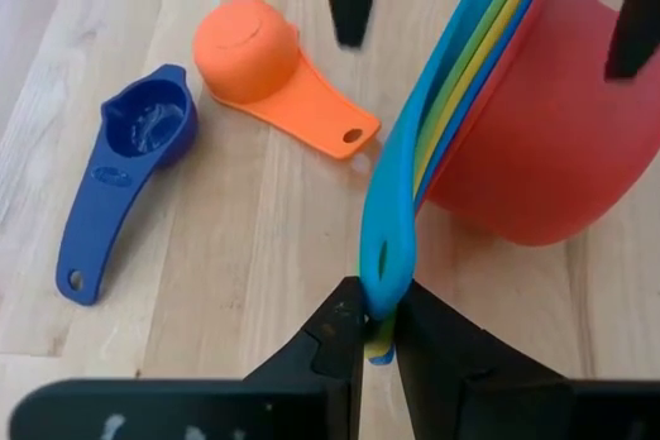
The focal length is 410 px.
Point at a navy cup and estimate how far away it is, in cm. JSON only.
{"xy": [132, 144], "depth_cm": 22.5}
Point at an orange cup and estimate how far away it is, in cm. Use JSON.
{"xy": [261, 57], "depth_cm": 21.5}
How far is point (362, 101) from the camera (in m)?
0.219
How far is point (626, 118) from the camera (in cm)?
10.7
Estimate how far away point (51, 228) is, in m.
0.229
